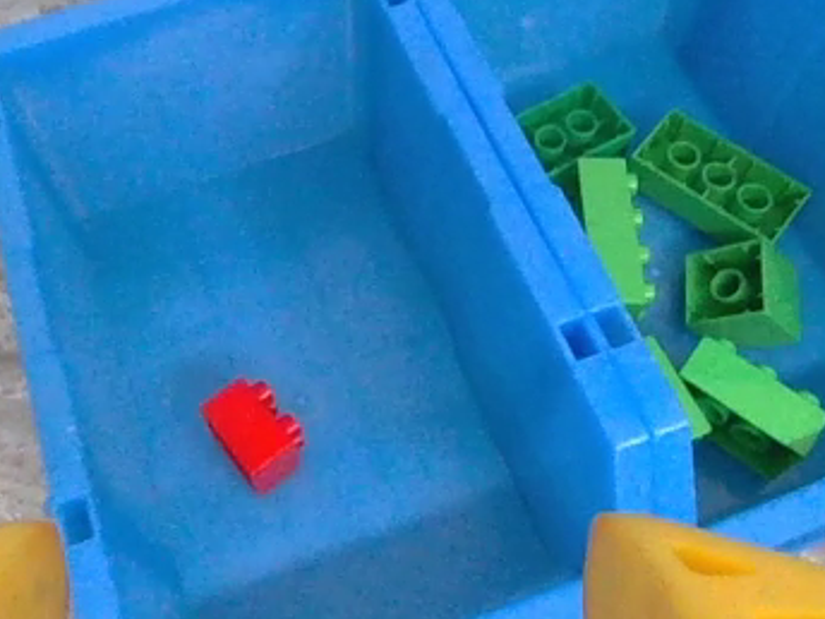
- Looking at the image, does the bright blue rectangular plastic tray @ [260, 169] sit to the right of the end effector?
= no
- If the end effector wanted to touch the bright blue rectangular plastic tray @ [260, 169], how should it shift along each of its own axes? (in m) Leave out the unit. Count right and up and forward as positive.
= (-0.03, -0.09, 0.32)
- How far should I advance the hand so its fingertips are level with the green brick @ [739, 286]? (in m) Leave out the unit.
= 0.25
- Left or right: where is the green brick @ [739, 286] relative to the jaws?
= right
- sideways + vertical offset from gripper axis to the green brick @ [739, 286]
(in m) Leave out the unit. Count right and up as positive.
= (0.16, -0.11)
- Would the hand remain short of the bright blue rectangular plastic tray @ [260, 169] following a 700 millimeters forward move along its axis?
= no
